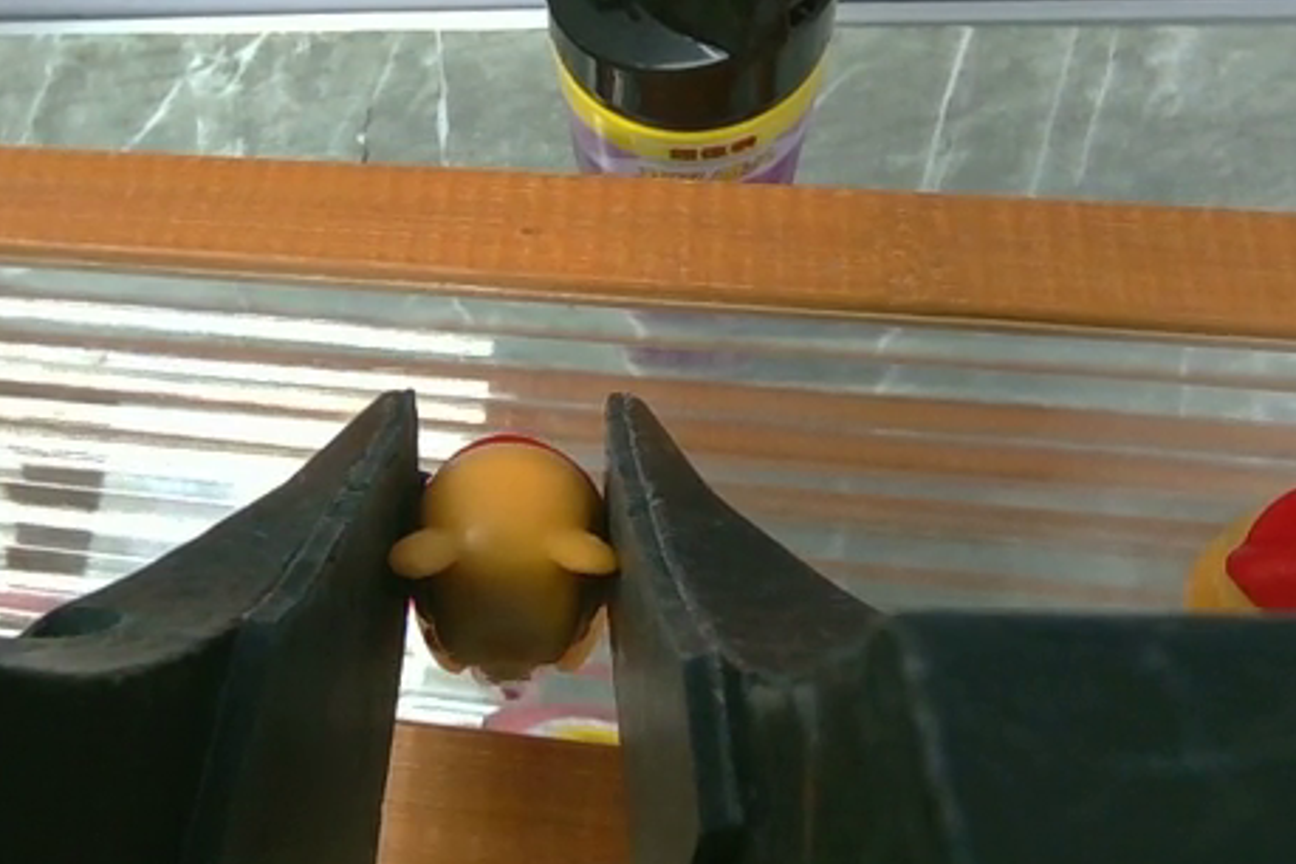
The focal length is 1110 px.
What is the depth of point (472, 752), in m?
0.154
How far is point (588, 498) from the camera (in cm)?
12.7
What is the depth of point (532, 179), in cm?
17.9
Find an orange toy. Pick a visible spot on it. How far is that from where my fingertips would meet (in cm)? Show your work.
Where the fingertips would meet: at (510, 423), depth ≈ 14.9 cm
Orange toy: at (506, 577), depth ≈ 11.9 cm
Forward = object depth - fingertip depth = 11.9 - 14.9 = -3.0 cm
Right of the fingertips ≈ 0.1 cm
Down from the fingertips ≈ 1.3 cm
Total distance = √(forward² + right² + down²) = √((-3.0)² + 0.1² + 1.3²) = 3.3 cm
